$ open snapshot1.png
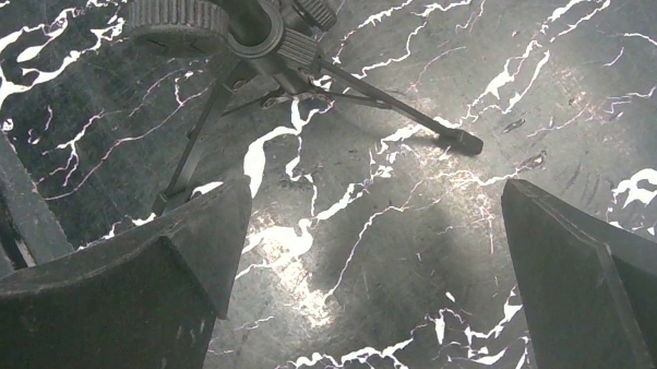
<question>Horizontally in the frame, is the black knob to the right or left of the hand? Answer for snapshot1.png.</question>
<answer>Left.</answer>
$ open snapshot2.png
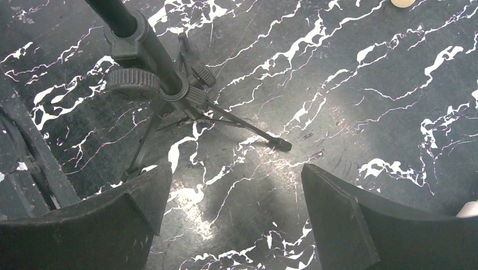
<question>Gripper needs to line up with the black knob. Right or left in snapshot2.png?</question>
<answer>Left.</answer>
